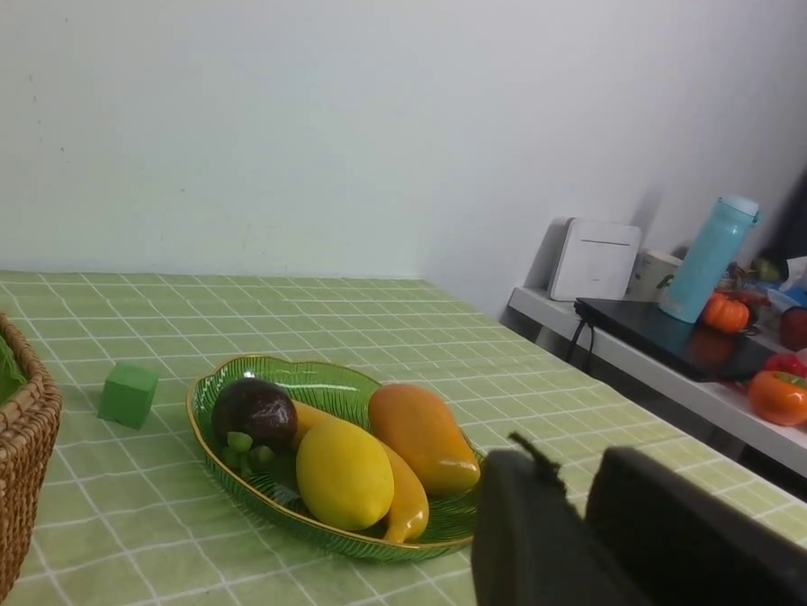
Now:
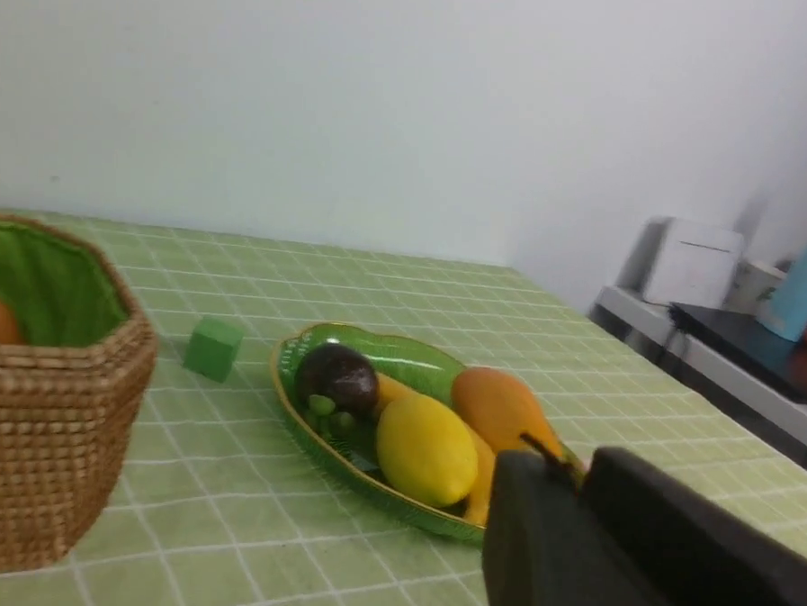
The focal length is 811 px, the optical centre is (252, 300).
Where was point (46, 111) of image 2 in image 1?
out of view
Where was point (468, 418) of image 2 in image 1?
[384, 436]
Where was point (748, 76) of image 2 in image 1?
[626, 78]
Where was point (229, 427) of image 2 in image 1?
[148, 474]
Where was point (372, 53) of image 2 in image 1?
[265, 85]
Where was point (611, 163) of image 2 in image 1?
[507, 171]
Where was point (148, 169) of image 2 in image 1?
[53, 216]
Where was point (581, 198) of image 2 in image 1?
[483, 206]
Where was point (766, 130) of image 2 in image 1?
[649, 127]
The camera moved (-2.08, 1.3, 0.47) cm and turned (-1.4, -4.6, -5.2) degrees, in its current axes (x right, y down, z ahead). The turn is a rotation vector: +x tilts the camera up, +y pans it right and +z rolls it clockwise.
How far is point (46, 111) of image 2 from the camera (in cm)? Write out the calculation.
In image 1: out of view, so can't triangulate
Depth ≈ 75.6 cm
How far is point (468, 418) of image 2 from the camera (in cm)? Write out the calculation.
In image 1: (384, 436)
Lens distortion: small
Without the rotation = (384, 436) rotated by (1.4, 4.6, 5.2) degrees = (439, 432)
Shift in x = 439 − 468 = -29 px
Pixels from centre = 439 − 252 = 187 px
Depth = (focal length × move right − pixels from centre × move ahead) / shift = (811 × (-2.08) − 187 × 0.47) / (-29) = (-1686.88 − 87.89) / (-29) = -1774.77 / (-29) = 61.2 cm
